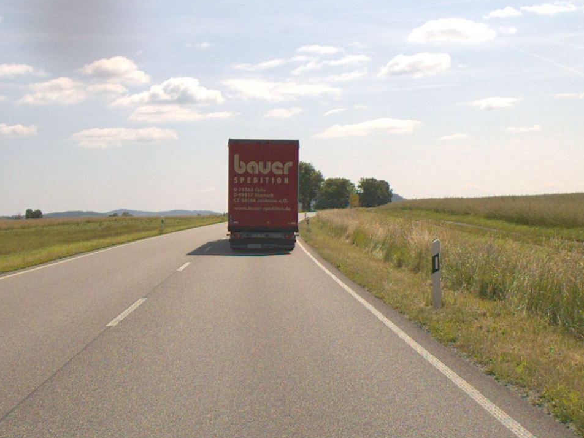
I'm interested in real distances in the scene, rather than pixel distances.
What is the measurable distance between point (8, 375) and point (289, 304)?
7.67 m

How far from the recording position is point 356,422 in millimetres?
7214

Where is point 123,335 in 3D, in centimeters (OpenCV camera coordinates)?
(-203, 134, 1191)

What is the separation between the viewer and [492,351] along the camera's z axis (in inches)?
426

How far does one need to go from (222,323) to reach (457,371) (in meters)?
4.51

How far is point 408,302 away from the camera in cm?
1602

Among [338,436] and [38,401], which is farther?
[38,401]

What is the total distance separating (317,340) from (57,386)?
393 cm

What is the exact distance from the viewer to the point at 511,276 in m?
17.7

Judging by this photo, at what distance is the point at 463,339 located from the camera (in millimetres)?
11832

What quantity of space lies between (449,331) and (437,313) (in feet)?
5.04

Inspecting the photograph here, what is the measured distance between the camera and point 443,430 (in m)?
6.96

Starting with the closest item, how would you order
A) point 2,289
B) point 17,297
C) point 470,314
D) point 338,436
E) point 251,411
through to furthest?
point 338,436 → point 251,411 → point 470,314 → point 17,297 → point 2,289

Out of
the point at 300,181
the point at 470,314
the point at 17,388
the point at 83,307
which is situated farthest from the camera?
the point at 300,181

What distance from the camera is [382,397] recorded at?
8233 mm

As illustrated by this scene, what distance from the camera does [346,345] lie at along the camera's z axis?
11.6 metres

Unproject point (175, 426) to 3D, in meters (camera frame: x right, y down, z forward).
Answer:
(-0.83, 1.41, 7.06)

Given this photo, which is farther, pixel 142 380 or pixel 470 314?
pixel 470 314

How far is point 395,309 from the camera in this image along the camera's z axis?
51.3ft

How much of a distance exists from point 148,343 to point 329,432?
4.91 metres

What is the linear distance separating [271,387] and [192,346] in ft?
8.62

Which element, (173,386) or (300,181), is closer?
(173,386)

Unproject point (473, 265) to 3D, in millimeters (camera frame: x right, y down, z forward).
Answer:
(3618, 888, 19883)
